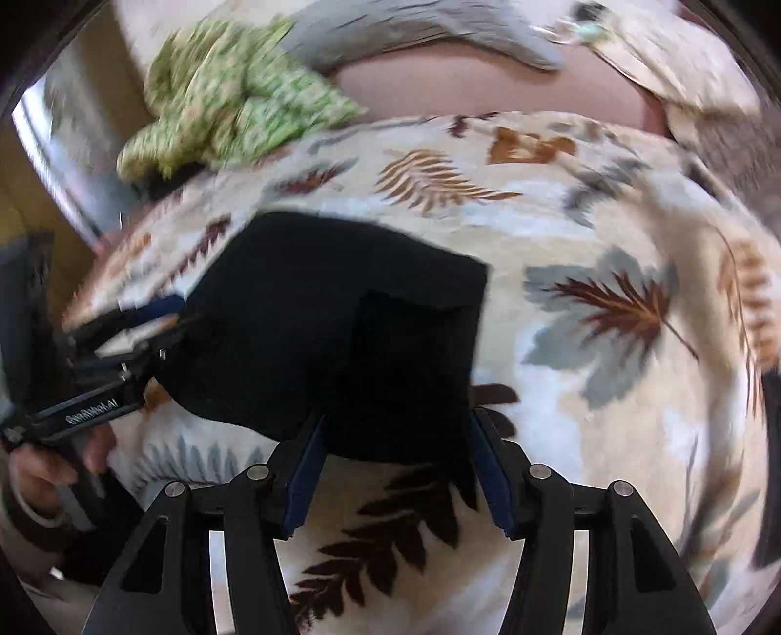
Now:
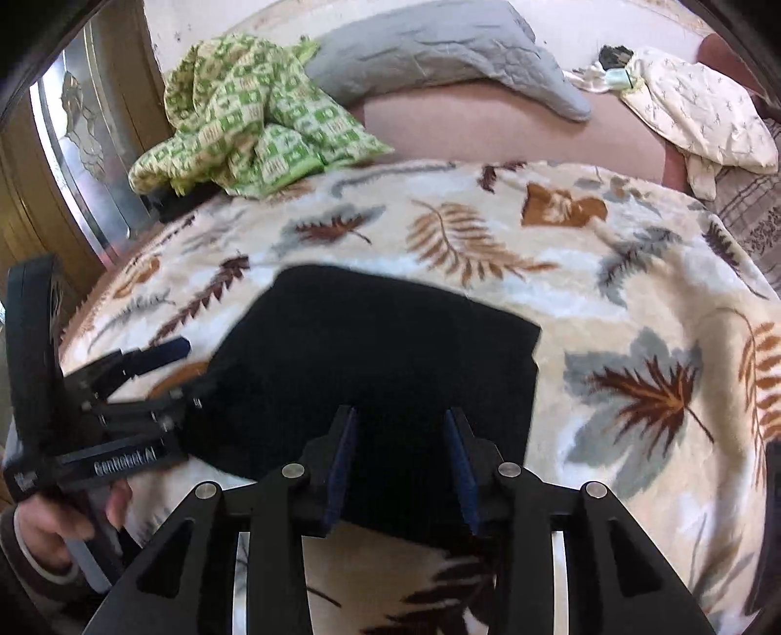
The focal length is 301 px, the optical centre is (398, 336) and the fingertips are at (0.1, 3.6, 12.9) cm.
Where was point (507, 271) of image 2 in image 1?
[469, 199]
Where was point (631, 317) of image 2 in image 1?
[597, 236]
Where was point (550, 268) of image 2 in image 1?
[513, 196]
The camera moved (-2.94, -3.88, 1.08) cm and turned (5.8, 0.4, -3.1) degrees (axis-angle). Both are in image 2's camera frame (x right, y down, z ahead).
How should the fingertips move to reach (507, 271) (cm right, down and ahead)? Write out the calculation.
Match in image 1: (469, 199)
Lens distortion: small
With the camera's turn undone = (469, 199) rotated by (-5.8, -0.4, 3.1) degrees = (470, 238)
Shift in x = 470 - 507 = -37 px
Pixels from centre = 470 - 398 = 72 px
Depth = (focal length * move right - pixels from centre * move ahead) / shift = (301 * (-2.94) - 72 * 1.08) / (-37) = (-884.94 - 77.76) / (-37) = -962.7 / (-37) = 26.0 cm
Right of the camera: about 10.0 cm
Down from the camera: about -6.0 cm
Offset = (right, down, depth) - fingertips = (10.0, -6.0, 26.0) - (0.1, 3.6, 12.9) = (9.9, -9.6, 13.1) cm
If I closed now, would that point be between the fingertips? no
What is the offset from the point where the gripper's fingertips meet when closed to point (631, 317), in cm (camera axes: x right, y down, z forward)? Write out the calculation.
Match in image 1: (597, 236)
Lens distortion: too large to triangulate
Depth by eye: about 20.7 cm
Right of the camera: about 20.6 cm
Down from the camera: about -1.7 cm
Offset = (right, down, depth) - fingertips = (20.6, -1.7, 20.7) - (0.1, 3.6, 12.9) = (20.5, -5.3, 7.8) cm
If I closed now, would that point be between the fingertips? no
